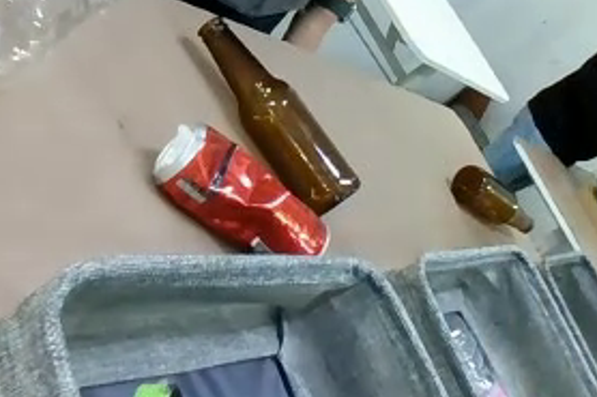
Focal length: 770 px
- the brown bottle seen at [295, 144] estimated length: 19.3 cm.
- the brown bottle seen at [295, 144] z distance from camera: 62.3 cm.
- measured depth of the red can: 49.9 cm.
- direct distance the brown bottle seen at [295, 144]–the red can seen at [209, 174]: 13.8 cm.
